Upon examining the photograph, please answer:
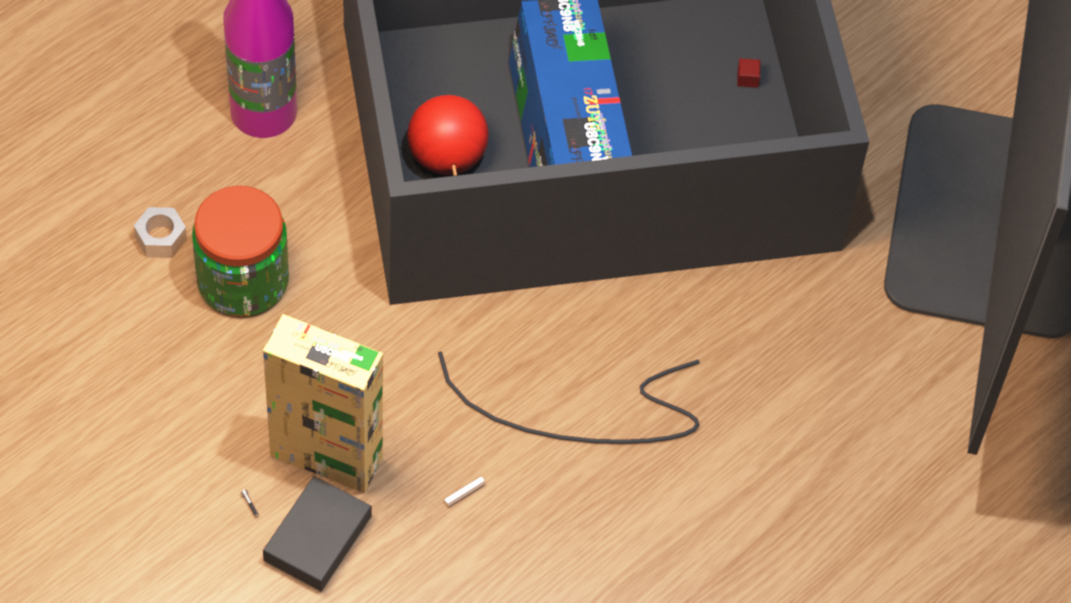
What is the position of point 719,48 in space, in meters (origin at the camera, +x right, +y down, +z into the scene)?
(0.168, -0.231, 2.652)

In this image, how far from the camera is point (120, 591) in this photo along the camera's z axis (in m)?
2.347

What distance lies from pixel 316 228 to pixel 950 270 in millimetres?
554

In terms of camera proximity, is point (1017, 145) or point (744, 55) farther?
point (744, 55)

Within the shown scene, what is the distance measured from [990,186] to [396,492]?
0.606 metres

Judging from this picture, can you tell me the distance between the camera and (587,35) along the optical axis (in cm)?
254.2

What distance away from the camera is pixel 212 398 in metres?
2.443

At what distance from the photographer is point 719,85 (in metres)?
2.631

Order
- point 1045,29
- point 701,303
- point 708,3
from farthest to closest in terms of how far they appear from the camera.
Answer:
point 708,3 → point 701,303 → point 1045,29

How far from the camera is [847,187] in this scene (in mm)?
2458

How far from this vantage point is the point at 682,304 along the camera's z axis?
2.512 meters

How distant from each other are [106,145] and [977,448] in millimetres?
815

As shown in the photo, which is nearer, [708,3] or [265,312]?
[265,312]

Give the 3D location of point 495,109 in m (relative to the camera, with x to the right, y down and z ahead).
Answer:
(-0.036, -0.172, 2.606)

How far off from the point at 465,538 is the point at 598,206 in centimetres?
29.6

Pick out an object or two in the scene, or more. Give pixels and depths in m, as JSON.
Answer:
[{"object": "cube", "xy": [748, 73], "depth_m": 2.616}]

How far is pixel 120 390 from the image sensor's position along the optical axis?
244.3 cm

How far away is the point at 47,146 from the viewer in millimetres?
2566
